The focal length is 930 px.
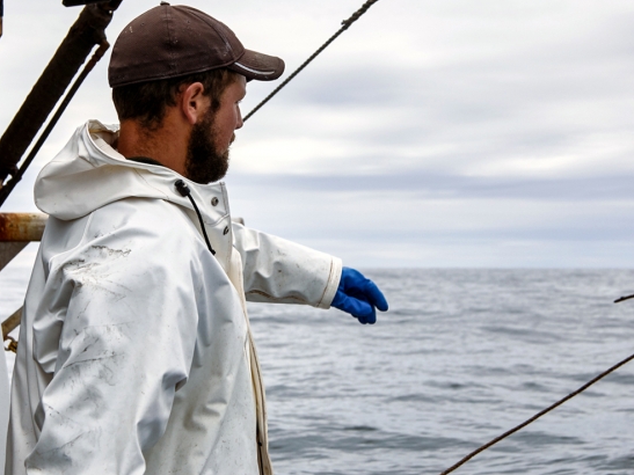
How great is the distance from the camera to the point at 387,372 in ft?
82.2

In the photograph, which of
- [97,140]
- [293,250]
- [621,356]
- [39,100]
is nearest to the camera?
[97,140]

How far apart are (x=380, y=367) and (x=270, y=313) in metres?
23.1

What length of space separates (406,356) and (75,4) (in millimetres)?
26707

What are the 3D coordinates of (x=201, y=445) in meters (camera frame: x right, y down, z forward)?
(-0.26, 0.46, 2.09)

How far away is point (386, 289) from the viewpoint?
75171mm

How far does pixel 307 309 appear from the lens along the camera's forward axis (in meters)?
52.5

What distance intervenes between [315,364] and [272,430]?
10.9 m

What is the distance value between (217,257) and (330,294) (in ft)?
2.92

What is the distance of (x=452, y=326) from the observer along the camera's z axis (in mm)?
40119

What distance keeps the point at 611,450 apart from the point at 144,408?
12.9 meters

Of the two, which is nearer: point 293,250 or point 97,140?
point 97,140

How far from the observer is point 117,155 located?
212 cm

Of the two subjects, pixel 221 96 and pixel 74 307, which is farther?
pixel 221 96

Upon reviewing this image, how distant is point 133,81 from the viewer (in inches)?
90.2

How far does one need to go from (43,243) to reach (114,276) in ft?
1.62

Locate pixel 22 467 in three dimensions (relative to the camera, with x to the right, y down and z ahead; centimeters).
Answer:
(-67, 52, 212)

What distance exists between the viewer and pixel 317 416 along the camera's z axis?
56.3 ft

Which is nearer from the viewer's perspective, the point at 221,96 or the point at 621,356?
the point at 221,96

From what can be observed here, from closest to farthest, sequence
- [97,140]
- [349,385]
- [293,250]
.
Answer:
[97,140]
[293,250]
[349,385]

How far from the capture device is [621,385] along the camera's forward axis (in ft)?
70.3

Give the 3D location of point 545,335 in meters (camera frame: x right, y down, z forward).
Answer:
(8.42, 3.60, 34.74)

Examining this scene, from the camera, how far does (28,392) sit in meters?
2.17
